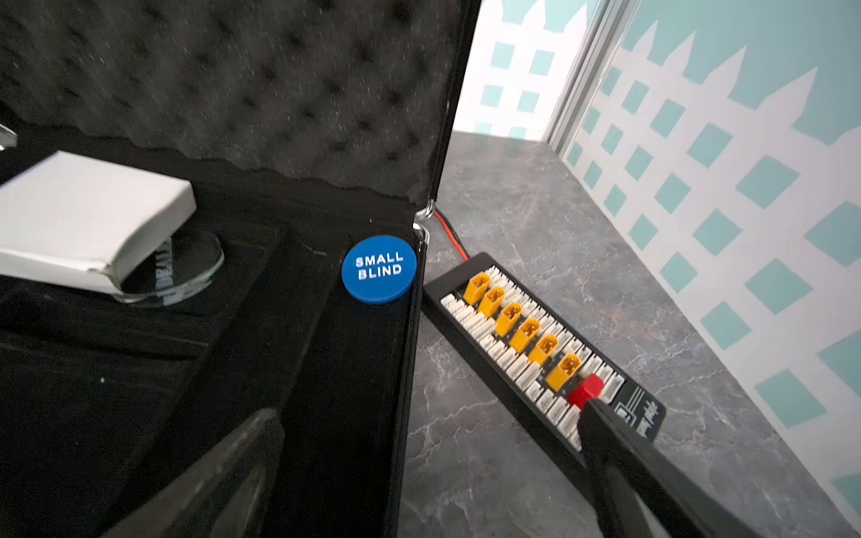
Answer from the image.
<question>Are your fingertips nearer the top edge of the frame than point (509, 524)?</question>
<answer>Yes</answer>
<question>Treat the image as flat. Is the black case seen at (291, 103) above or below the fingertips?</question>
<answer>Above</answer>
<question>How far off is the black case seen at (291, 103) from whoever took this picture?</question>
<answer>7.6 inches</answer>
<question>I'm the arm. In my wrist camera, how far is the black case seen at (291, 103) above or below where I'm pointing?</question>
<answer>Up by 3.4 inches</answer>
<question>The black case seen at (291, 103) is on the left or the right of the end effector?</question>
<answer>Left</answer>
